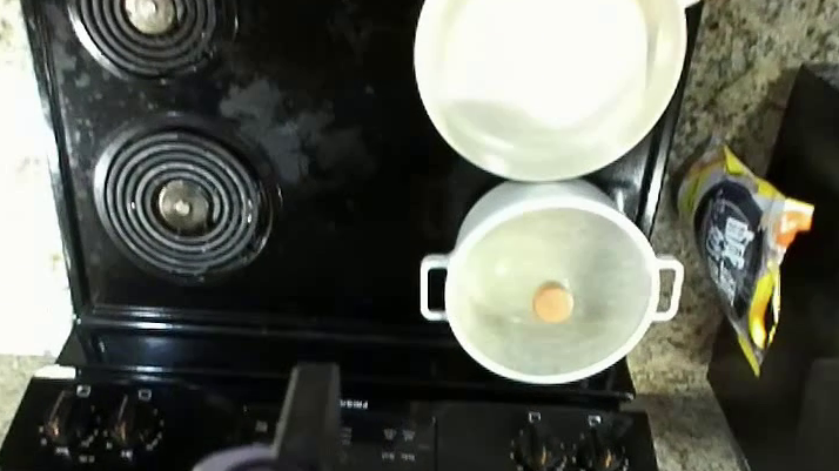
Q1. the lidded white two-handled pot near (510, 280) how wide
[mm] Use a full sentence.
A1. The lidded white two-handled pot near (510, 280) is approximately 241 mm in width.

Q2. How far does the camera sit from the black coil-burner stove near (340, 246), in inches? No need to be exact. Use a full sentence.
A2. The distance from the camera to the black coil-burner stove near (340, 246) is 44 in.

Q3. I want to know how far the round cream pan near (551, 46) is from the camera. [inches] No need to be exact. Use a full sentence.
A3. The estimated depth of the round cream pan near (551, 46) from the camera is 38 in.

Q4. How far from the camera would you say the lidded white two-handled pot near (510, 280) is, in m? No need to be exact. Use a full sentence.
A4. The distance from the camera to the lidded white two-handled pot near (510, 280) is 1.02 m.

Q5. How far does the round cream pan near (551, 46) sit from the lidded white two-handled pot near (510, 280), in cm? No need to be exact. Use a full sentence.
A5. The distance from the lidded white two-handled pot near (510, 280) to the round cream pan near (551, 46) is 27 cm.

